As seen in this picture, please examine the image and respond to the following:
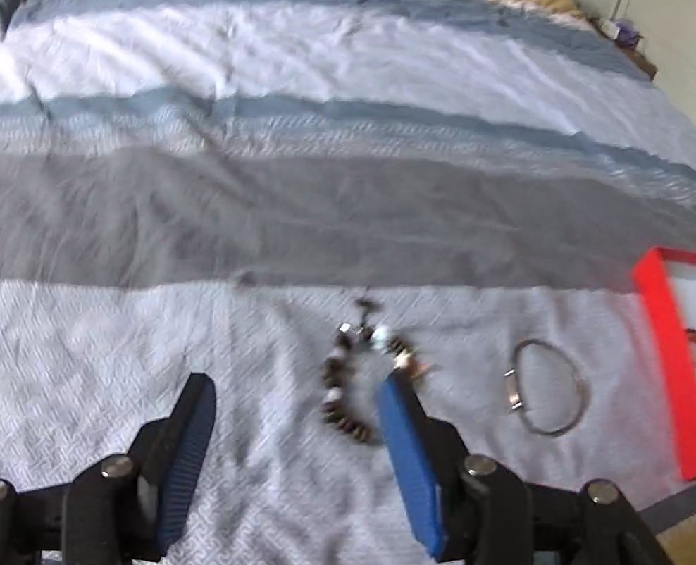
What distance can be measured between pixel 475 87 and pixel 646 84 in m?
0.651

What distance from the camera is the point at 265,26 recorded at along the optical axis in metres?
0.562

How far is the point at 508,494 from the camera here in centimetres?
7.2

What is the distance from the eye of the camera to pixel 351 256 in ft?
1.005

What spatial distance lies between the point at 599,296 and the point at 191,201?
0.345 m

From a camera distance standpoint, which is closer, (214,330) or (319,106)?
(214,330)

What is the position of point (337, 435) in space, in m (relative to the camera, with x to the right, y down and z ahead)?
(-0.004, 0.084, 0.228)

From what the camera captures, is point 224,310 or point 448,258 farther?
point 448,258

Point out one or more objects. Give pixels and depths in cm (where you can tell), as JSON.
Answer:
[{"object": "red box", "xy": [650, 289], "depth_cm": 32.7}, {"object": "bed", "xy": [234, 113], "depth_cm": 40.2}, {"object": "silver bangle", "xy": [548, 385]}, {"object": "dark beaded bracelet", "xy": [361, 381]}]

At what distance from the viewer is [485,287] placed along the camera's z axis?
11.96 inches

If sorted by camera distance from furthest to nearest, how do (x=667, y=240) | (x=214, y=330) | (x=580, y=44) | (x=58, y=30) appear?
(x=580, y=44), (x=58, y=30), (x=667, y=240), (x=214, y=330)

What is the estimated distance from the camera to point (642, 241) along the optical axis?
39.1cm

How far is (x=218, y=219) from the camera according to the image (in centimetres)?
30.9

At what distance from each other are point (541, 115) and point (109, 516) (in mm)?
616

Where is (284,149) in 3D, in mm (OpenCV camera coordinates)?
(-55, -119, 374)

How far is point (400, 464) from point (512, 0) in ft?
4.328

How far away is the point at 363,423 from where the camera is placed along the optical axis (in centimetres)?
23.3

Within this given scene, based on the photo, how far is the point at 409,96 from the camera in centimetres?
48.1
